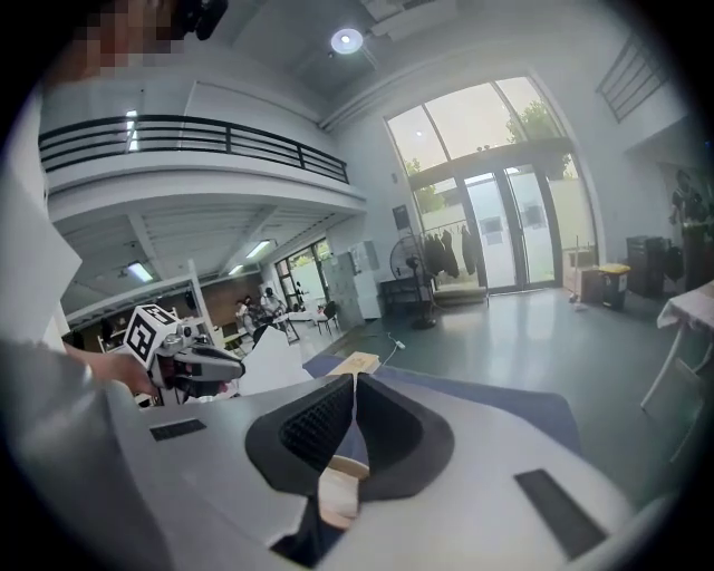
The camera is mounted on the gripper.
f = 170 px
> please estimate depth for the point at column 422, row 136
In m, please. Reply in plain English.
Relative to the camera, the point at column 422, row 136 sits at a depth of 2.62 m.
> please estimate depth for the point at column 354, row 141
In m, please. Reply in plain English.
Relative to the camera, the point at column 354, row 141 sits at a depth of 3.14 m.
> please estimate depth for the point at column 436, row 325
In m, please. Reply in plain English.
Relative to the camera, the point at column 436, row 325 sits at a depth of 2.51 m.
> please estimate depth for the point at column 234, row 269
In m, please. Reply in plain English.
Relative to the camera, the point at column 234, row 269 sits at a depth of 4.45 m.
